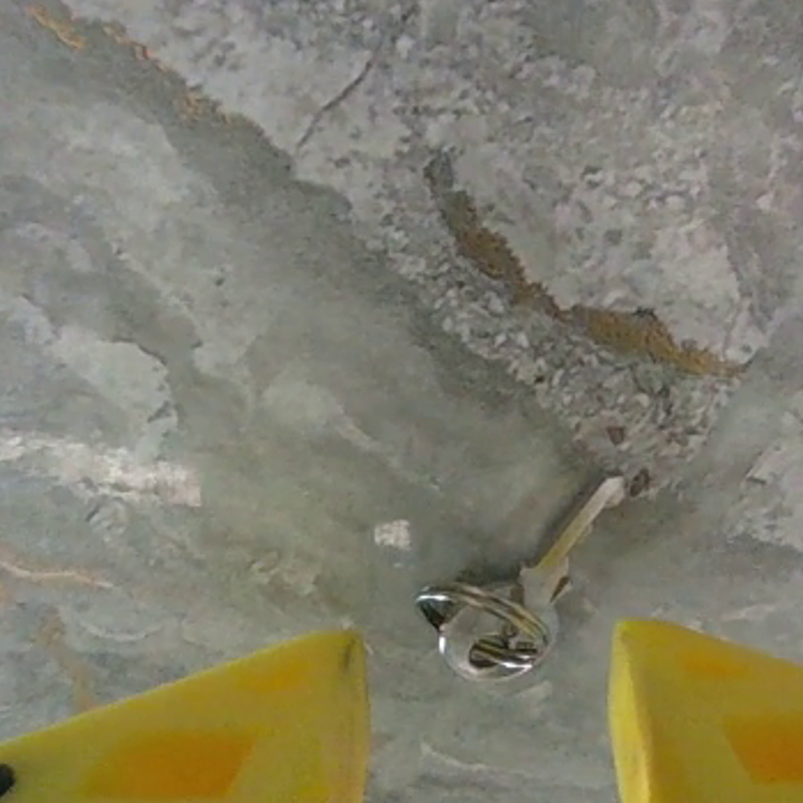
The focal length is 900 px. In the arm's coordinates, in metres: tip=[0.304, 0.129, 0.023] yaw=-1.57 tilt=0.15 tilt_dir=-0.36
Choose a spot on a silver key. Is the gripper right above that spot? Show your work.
Silver key: at (500, 626)
Where the gripper would land: (482, 601)
Offset right in the image ≈ 0.002 m
Offset up in the image ≈ -0.004 m
Image right, in the arm's axes = (cos(yaw), sin(yaw)) = (cos(-1.57), sin(-1.57)) = (0.001, -1.000)
Image up, in the arm's axes = (-sin(yaw), cos(yaw)) = (1.000, 0.001)
Move = offset right × image right + offset up × image up = 0.002 × (0.001, -1.000) + (-0.004) × (1.000, 0.001) = (-0.004, -0.002) m
Goal = tip + move = (0.304, 0.129) + (-0.004, -0.002) = (0.300, 0.127) m
Length of the move = √((-0.004)² + (-0.002)²) = 0.004 m
Lined up (within 0.02 m)? 0.004 < 0.02, so yes
